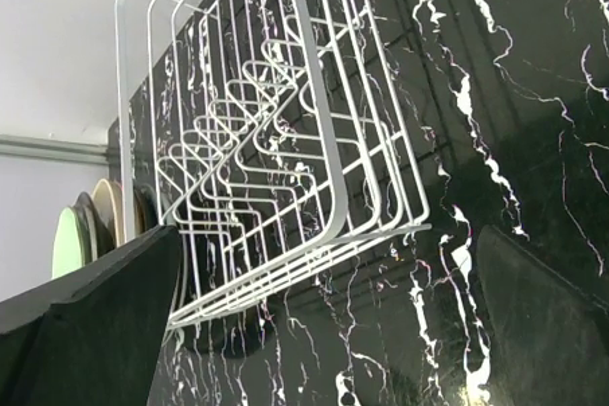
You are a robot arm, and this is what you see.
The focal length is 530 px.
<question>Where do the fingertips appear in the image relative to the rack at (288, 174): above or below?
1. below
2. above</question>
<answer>1</answer>
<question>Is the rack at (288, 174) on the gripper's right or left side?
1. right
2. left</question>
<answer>2</answer>
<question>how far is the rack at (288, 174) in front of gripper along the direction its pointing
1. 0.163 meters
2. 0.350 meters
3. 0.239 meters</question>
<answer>3</answer>
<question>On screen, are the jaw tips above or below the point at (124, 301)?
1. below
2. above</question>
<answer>2</answer>
